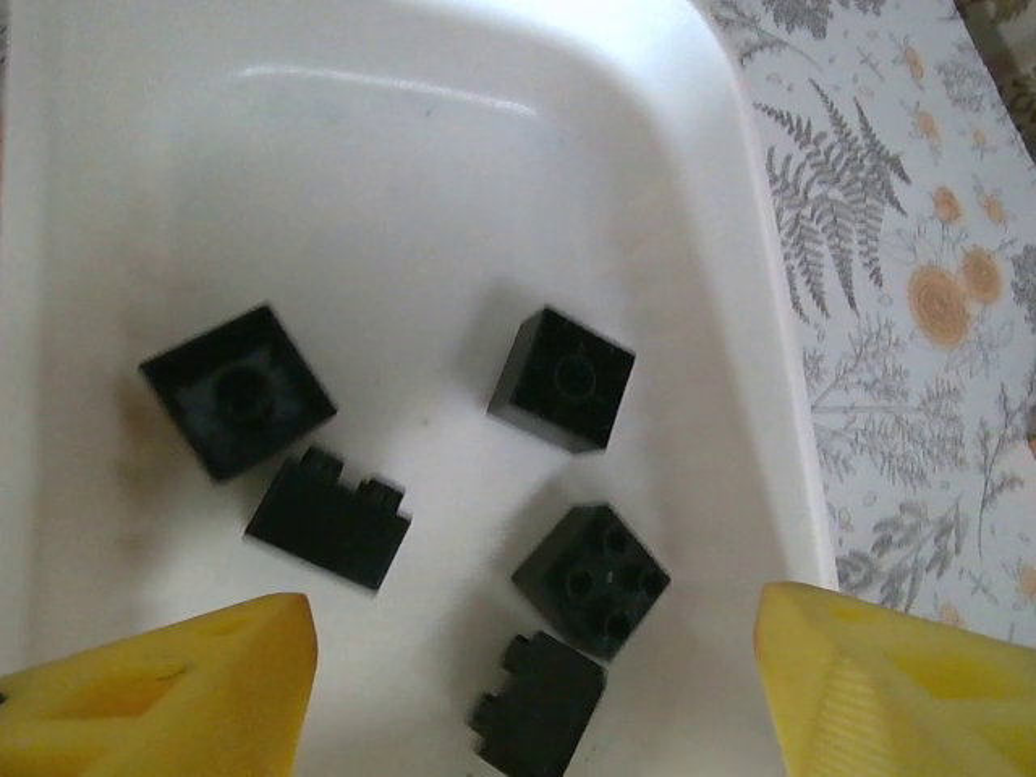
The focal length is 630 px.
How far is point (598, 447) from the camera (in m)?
0.18
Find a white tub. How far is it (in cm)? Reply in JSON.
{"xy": [411, 174], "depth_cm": 19.5}
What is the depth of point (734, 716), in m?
0.17
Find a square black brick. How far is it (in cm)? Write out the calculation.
Location: (238, 389)
Opposite edges: (180, 428), (296, 351)
Apparent span = √((296 − 180)² + (428 − 351)²) = 139 px
Real span ≈ 3.0 cm
Distance from the camera = focal length × real span ÷ apparent span = 630 × 3.0 ÷ 139 = 13.6 cm
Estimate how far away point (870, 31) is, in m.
0.31
